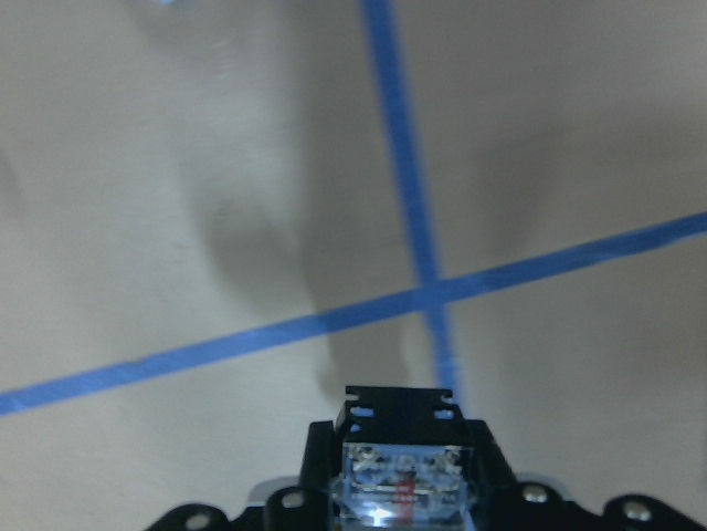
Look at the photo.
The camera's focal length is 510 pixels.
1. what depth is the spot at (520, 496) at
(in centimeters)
The camera is 10.9 centimetres from the spot at (520, 496).
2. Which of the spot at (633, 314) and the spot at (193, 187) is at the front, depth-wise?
The spot at (193, 187), I think.
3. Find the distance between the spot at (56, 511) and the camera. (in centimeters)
22.3 centimetres.
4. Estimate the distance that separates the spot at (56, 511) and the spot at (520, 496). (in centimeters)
approx 20.9 centimetres
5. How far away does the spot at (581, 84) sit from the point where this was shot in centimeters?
Looks like 18.3 centimetres.
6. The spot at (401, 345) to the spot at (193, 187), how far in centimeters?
Around 10.1 centimetres, point to point.
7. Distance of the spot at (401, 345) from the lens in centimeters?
It's 21.0 centimetres away.
